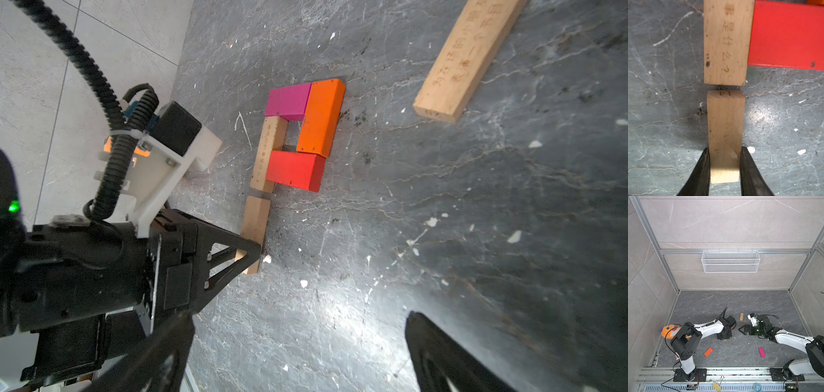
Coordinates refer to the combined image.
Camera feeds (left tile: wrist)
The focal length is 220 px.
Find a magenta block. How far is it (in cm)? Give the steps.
Pixel: (288, 102)
Edge pixels: (284, 118), (291, 86)
Apparent span = √((291 - 284)² + (118 - 86)²) = 33 px
Real span ≈ 3.2 cm
Distance = focal length × real span / apparent span = 220 × 3.2 / 33 = 21.3 cm
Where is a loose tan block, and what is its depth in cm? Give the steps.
Pixel: (469, 58)
Edge pixels: (445, 41), (489, 66)
Apparent span = √((489 - 445)² + (66 - 41)²) = 51 px
Real span ≈ 2.8 cm
Distance = focal length × real span / apparent span = 220 × 2.8 / 51 = 12.1 cm
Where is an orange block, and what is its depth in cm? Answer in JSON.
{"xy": [321, 117], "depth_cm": 19.2}
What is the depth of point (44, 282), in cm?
12.0
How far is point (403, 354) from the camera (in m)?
0.140
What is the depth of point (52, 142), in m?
0.467
